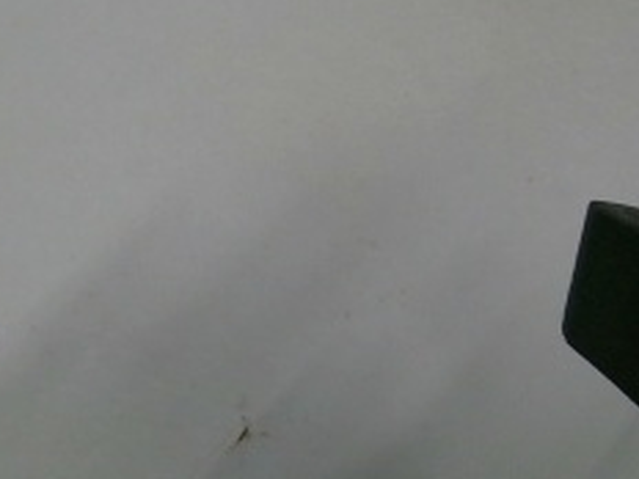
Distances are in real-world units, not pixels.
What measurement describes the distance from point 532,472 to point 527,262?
5.0 centimetres

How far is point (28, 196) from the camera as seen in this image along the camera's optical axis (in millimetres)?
169

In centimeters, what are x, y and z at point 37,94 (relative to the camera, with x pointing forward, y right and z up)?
(18.7, -9.4, 4.8)

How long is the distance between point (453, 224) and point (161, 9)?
12.5cm

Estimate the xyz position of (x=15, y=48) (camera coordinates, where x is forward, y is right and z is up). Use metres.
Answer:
(0.197, -0.108, 0.068)

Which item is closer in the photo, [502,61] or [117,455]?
[117,455]

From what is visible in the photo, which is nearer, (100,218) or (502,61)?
(100,218)

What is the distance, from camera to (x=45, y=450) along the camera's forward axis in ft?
0.451

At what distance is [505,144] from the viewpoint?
177mm

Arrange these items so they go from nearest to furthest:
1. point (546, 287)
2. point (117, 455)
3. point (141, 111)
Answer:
point (117, 455)
point (546, 287)
point (141, 111)

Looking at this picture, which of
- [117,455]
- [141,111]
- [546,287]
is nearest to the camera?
[117,455]

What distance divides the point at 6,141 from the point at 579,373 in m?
0.173

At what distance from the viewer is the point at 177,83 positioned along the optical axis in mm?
188

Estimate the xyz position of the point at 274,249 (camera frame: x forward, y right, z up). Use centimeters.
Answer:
(16.1, -1.3, -0.3)

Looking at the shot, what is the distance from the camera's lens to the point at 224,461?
5.41 inches

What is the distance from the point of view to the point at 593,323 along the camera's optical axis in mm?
98

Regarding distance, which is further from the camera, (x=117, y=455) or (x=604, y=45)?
(x=604, y=45)

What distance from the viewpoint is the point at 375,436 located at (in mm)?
141

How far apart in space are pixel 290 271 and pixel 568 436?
0.239ft

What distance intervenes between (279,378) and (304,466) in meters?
0.021

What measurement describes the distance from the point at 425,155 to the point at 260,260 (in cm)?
5.6

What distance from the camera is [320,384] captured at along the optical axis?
14.6cm

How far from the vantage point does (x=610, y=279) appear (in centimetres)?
9.5
